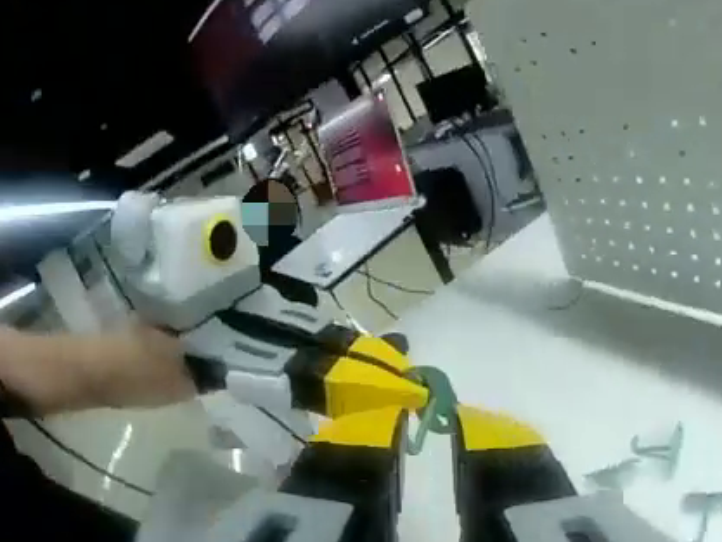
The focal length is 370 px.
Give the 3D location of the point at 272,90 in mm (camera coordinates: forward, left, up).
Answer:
(700, 202, 375)

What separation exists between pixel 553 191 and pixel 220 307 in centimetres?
36.0

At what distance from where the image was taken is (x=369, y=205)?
0.820m

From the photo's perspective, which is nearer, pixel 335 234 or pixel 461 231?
pixel 335 234

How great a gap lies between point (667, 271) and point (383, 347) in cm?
30.0

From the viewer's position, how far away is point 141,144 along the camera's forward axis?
454.4cm

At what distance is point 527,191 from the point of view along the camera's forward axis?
2.126 metres

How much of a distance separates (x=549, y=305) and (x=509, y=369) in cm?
11.0

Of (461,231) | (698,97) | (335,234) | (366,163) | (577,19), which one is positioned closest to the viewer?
(698,97)

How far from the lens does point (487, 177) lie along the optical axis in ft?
7.378

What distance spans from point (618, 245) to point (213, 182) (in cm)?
608.3

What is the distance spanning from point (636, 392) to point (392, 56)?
19.427 feet

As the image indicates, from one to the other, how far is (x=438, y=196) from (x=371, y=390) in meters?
2.548

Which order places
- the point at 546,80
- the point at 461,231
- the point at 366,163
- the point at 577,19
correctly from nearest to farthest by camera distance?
the point at 577,19 < the point at 546,80 < the point at 366,163 < the point at 461,231

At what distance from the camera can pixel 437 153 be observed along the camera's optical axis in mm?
2552

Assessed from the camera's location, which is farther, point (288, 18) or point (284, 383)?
point (288, 18)

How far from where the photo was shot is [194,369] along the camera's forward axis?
184mm

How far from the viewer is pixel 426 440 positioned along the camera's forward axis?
346mm

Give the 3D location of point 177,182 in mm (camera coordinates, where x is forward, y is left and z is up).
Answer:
(5477, 3133, 1375)

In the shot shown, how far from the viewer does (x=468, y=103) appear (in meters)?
2.595

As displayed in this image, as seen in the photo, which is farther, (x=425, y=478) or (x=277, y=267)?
(x=277, y=267)

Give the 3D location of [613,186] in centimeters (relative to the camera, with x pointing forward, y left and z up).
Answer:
(28.4, -24.0, 7.9)

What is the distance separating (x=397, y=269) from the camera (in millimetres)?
2819
